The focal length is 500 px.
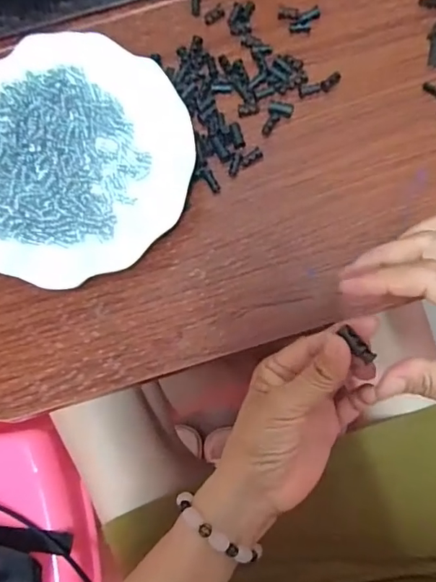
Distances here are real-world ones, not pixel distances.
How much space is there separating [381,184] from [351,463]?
0.23 meters

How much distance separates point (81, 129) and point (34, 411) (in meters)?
0.21

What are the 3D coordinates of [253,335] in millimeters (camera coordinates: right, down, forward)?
(27, 34, 364)

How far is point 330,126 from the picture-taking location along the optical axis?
1.322 feet

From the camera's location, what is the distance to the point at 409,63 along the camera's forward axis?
1.351 feet

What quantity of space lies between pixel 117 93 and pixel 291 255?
0.18 metres

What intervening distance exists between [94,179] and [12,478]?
13.92 inches

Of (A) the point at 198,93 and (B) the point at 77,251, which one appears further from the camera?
(A) the point at 198,93

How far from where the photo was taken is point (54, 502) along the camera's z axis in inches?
21.63

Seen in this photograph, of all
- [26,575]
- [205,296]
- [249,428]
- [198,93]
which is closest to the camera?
[249,428]

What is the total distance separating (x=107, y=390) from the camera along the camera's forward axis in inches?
14.32

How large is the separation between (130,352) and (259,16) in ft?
0.92

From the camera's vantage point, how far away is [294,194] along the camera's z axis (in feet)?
1.28

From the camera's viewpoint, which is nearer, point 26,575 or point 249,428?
point 249,428

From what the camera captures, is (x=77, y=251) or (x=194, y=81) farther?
(x=194, y=81)

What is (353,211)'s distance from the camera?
0.38 meters

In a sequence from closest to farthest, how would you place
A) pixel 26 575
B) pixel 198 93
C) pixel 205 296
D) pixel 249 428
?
pixel 249 428
pixel 205 296
pixel 198 93
pixel 26 575

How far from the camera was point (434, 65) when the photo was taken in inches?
16.13

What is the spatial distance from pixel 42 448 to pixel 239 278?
340mm

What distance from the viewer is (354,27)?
424 millimetres

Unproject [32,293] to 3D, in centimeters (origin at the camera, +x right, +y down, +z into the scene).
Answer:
(-13.4, 0.6, 38.4)

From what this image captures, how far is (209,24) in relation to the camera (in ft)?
1.43

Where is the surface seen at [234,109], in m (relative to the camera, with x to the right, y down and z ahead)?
(0.015, -0.132, 0.412)
